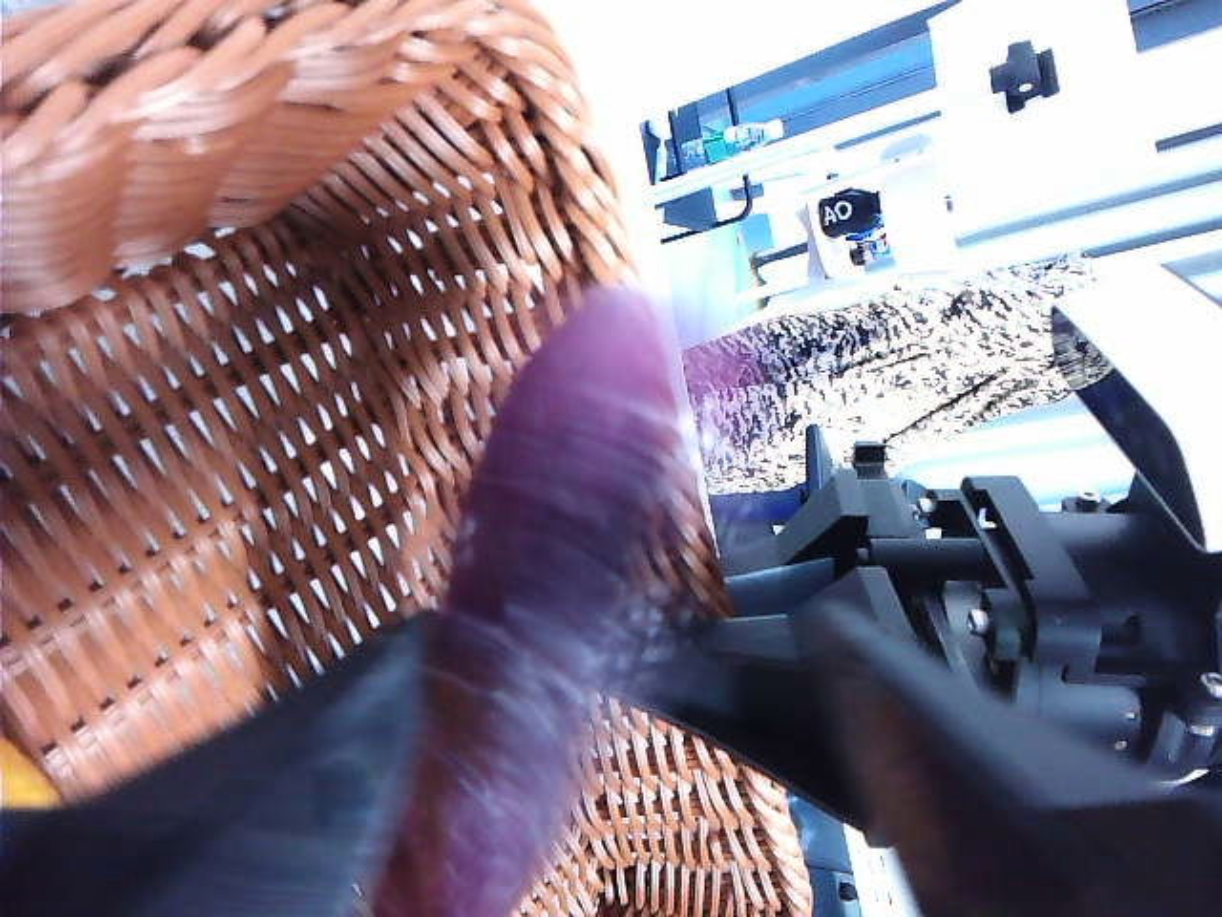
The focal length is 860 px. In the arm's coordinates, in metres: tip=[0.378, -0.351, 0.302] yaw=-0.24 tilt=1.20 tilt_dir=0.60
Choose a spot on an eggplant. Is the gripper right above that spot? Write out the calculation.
Eggplant: pixel (552, 575)
Spot straight below the gripper: (110, 703)
Offset right in the picture ≈ 0.000 m
Offset up in the picture ≈ 0.011 m
Picture right, in the arm's axes = (cos(yaw), sin(yaw)) = (cos(-0.24), sin(-0.24)) = (0.971, -0.238)
Picture up, in the arm's axes = (-sin(yaw), cos(yaw)) = (0.238, 0.971)
Move = offset right * picture right + offset up * picture up = 0.000 * (0.971, -0.238) + 0.011 * (0.238, 0.971) = (0.003, 0.011) m
Goal = tip + move = (0.378, -0.351) + (0.003, 0.011) = (0.381, -0.340) m
Distance to move = sqrt(0.003^2 + 0.011^2) = 0.011 m
Lined up (within 0.02 m)? 0.011 < 0.02, so yes
